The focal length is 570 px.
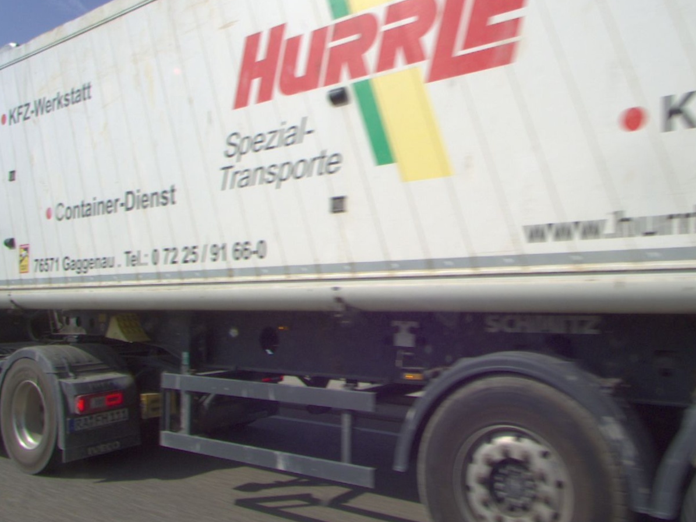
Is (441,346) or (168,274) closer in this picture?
(441,346)

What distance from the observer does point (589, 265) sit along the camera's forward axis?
2.32 metres

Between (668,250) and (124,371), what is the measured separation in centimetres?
401

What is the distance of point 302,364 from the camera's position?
413 cm

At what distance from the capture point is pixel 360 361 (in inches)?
148

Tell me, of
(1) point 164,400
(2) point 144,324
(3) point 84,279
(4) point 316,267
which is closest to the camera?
(4) point 316,267

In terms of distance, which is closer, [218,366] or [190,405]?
[190,405]

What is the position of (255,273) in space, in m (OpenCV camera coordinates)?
(-0.57, 0.08, 3.69)

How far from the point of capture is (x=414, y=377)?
3505mm

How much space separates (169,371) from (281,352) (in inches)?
52.2

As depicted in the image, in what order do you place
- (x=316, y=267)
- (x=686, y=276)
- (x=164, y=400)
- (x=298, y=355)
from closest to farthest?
(x=686, y=276) → (x=316, y=267) → (x=298, y=355) → (x=164, y=400)

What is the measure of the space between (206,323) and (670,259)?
3856 millimetres

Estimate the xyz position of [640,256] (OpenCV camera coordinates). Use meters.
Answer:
(1.17, -0.02, 2.19)

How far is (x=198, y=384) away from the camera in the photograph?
16.2 feet

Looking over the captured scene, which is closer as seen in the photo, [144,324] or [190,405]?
[190,405]

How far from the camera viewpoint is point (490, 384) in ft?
10.2

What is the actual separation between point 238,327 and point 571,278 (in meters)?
2.65

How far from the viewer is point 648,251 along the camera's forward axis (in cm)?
219

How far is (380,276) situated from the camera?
10.6ft

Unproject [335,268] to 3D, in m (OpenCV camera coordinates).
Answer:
(-0.07, 0.04, 3.31)

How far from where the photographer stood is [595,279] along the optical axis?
2.77 m

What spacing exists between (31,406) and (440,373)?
13.1ft

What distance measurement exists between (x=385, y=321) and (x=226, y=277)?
109 cm
